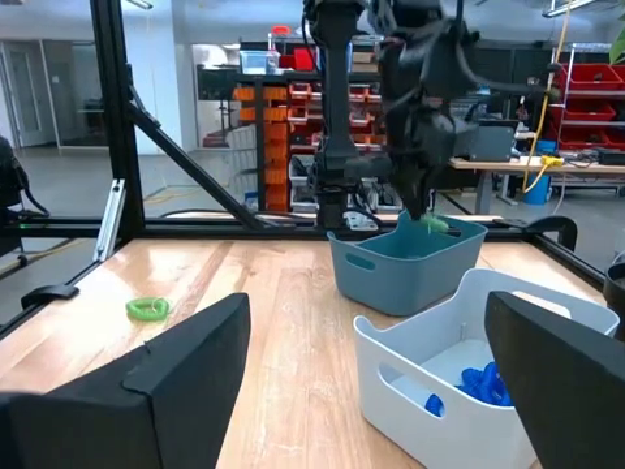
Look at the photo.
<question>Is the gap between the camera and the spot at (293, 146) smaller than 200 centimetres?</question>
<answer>No</answer>
